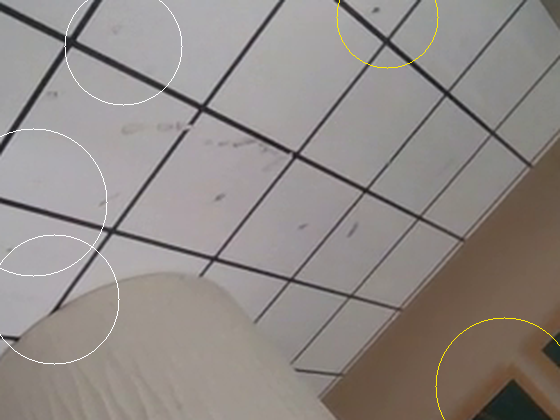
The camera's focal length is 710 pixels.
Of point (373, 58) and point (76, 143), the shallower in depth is point (76, 143).
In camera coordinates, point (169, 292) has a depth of 48.8 cm.
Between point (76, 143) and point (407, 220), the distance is 35.1 cm.
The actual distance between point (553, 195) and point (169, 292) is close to 47.2 cm.
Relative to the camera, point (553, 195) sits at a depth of 77.1 cm.
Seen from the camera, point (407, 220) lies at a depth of 65.3 cm.
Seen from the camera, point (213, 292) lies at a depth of 52.4 cm.
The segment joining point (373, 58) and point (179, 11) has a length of 16.1 cm.
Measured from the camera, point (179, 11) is 37.5 cm away.
